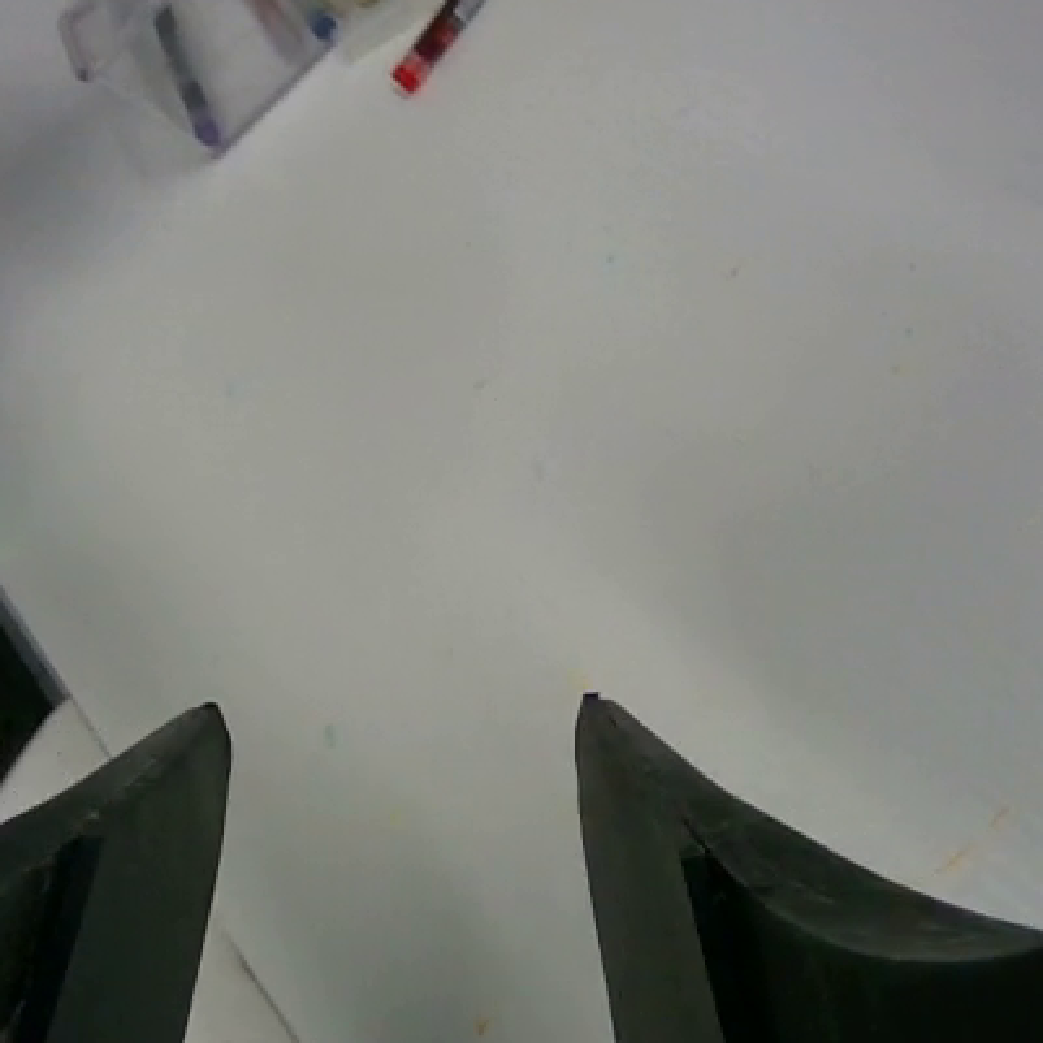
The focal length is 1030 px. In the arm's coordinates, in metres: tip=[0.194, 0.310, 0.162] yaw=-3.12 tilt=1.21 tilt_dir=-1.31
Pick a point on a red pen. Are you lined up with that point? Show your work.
Red pen: pixel (422, 63)
Going straight down, the gripper lands at: (707, 786)
Gap right in the image ≈ -0.072 m
Gap up in the image ≈ 0.244 m
Image right, in the arm's axes = (cos(yaw), sin(yaw)) = (cos(-3.12), sin(-3.12)) = (-1.000, -0.022)
Image up, in the arm's axes = (-sin(yaw), cos(yaw)) = (0.022, -1.000)
Move = gap right · image right + gap up · image up = -0.072 · (-1.000, -0.022) + 0.244 · (0.022, -1.000) = (0.077, -0.242) m
Target = tip + move = (0.194, 0.310) + (0.077, -0.242) = (0.271, 0.068) m
Length of the move = √(0.077² + (-0.242)²) = 0.254 m
Lined up (within 0.02 m)? 0.254 ≥ 0.02, so no
